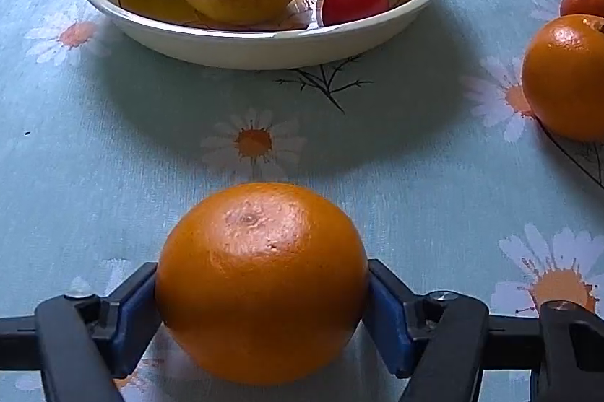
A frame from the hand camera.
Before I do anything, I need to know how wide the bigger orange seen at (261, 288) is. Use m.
0.051m
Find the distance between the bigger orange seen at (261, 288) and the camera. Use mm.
117mm
